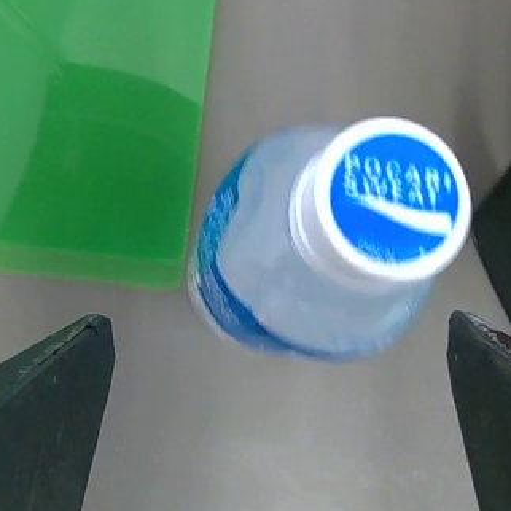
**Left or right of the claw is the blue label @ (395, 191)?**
Hmm, right.

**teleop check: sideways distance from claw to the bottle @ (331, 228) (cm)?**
It comes to 0.9 centimetres right.

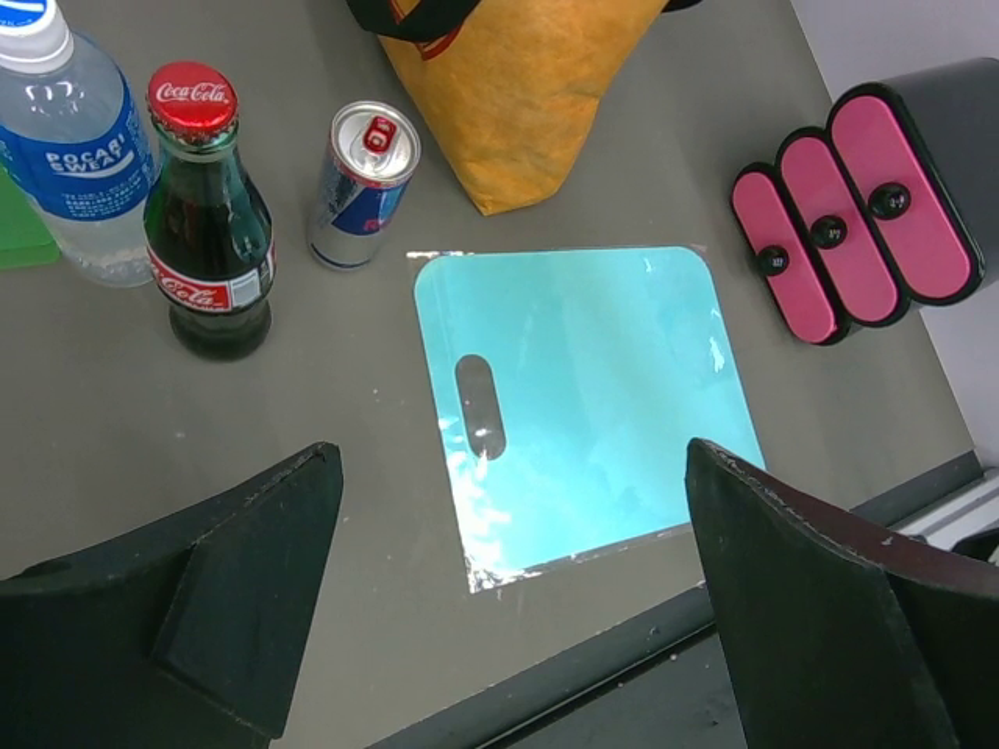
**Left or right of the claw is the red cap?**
Hmm, left.

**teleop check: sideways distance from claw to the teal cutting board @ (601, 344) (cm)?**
It comes to 7.9 centimetres right.

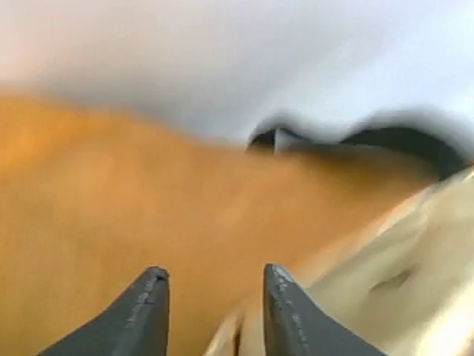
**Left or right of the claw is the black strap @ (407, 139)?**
Hmm, right.

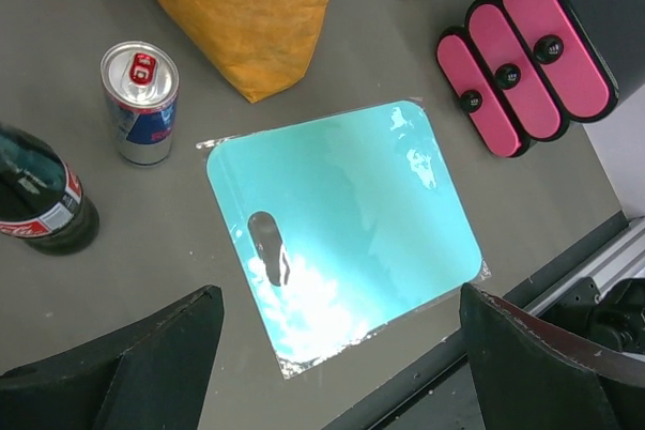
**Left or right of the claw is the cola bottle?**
Hmm, left.

